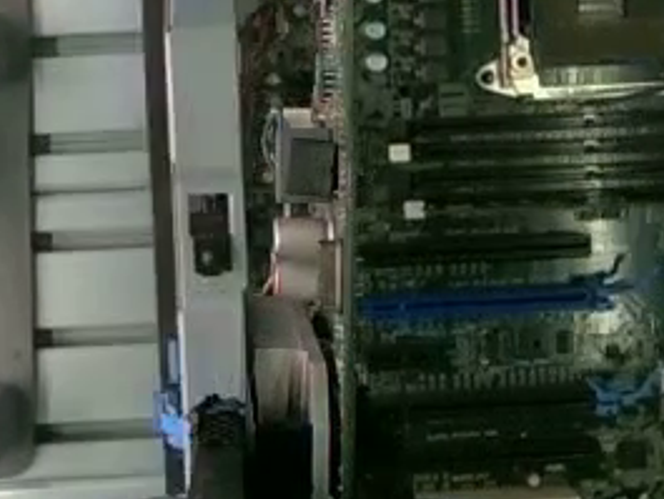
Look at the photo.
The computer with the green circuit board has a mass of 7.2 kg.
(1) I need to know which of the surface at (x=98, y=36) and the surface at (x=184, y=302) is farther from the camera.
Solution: surface at (x=98, y=36)
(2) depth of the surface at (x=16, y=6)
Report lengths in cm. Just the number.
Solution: 37.9
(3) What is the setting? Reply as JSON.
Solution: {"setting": "inside an open computer case"}
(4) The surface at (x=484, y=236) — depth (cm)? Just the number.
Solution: 39.6
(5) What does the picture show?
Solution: It shows the inside of an open computer, with a green circuit board, black and blue slots, cables and a grey metal frame.
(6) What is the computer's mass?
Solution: 7.2 kg
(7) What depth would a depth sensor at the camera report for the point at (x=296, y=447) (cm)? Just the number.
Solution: 13.9
